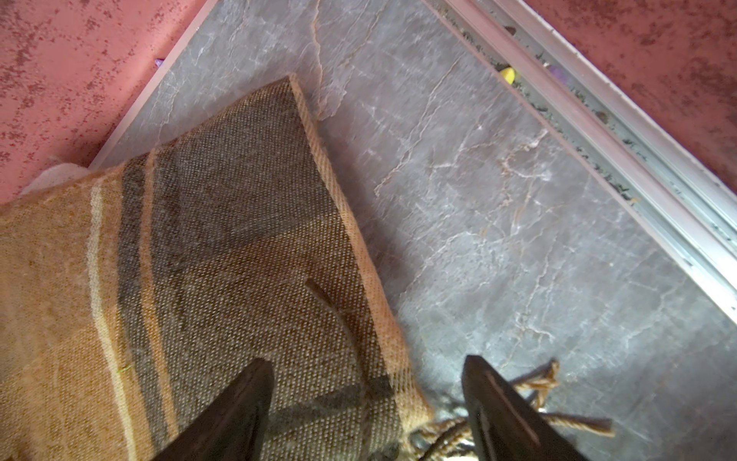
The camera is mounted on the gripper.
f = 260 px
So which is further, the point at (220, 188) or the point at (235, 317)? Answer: point at (220, 188)
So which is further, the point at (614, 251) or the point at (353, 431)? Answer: point at (614, 251)
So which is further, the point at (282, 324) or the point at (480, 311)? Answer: point at (480, 311)
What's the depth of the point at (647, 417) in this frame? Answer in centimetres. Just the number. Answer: 14.2
